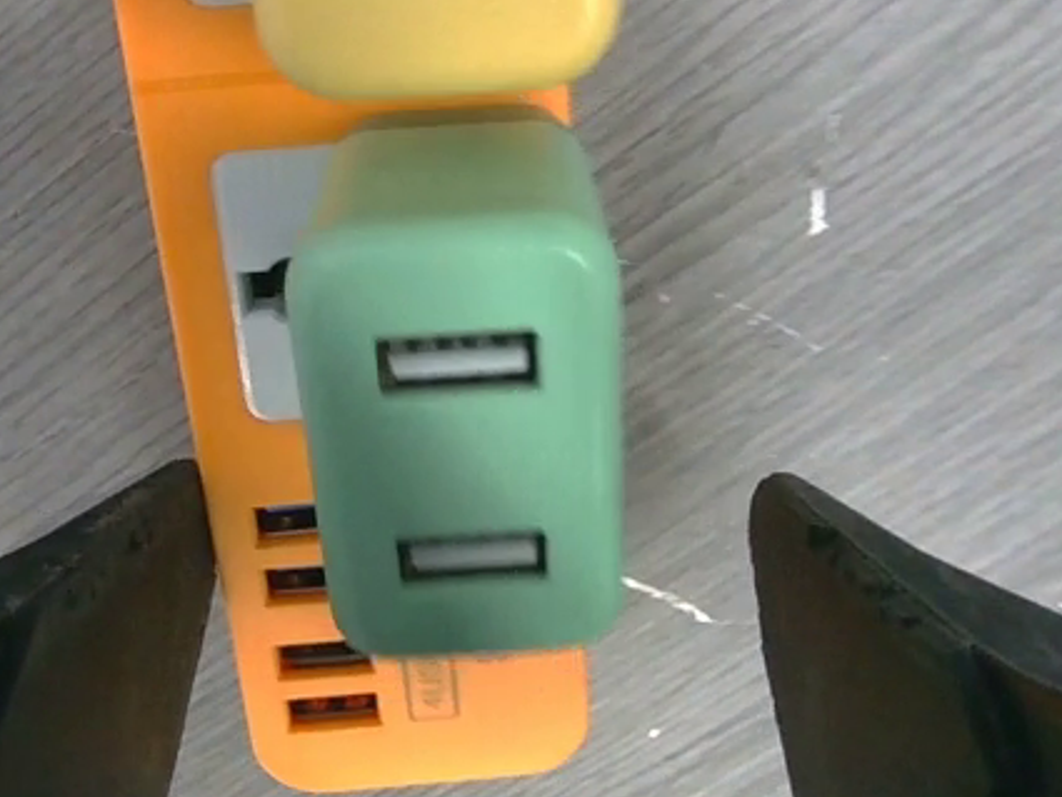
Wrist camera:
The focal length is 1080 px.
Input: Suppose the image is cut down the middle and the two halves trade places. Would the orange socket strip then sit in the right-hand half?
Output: yes
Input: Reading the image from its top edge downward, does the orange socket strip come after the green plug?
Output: yes
